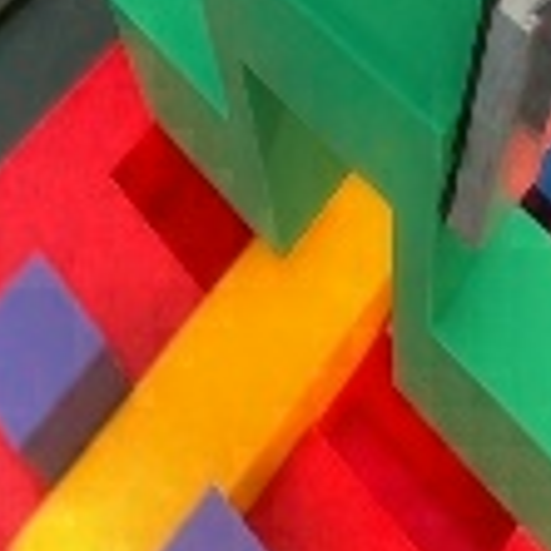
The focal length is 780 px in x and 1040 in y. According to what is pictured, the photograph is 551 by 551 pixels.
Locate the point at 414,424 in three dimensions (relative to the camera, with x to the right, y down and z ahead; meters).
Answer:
(0.046, 0.036, 0.256)

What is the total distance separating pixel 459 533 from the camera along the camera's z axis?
0.803 feet

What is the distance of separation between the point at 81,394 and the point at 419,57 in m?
0.123

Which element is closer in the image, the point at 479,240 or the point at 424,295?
the point at 479,240

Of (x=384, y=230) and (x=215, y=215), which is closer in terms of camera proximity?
(x=384, y=230)

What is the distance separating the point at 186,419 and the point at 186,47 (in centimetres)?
7.9

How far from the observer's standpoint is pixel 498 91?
0.115 m

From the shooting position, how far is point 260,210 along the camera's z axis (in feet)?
0.742

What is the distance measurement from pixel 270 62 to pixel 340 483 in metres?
0.121

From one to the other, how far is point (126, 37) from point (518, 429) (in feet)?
0.461

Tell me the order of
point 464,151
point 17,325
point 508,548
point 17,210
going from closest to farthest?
point 464,151 → point 17,325 → point 508,548 → point 17,210

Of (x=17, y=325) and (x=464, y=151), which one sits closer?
(x=464, y=151)

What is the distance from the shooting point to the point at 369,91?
0.439 feet

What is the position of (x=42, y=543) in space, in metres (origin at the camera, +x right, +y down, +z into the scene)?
(-0.063, 0.055, 0.217)

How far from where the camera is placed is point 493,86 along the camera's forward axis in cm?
11.6

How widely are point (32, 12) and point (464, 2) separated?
0.976 ft

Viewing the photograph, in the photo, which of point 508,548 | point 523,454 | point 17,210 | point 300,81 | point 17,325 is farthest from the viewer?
point 17,210

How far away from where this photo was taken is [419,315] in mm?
174

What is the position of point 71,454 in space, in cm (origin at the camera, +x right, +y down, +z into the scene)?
(-5.8, 3.8, 22.5)

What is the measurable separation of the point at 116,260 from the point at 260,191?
3.13 inches

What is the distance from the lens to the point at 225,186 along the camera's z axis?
0.239 meters

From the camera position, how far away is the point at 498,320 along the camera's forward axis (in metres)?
0.174

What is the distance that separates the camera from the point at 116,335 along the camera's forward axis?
26.5 centimetres
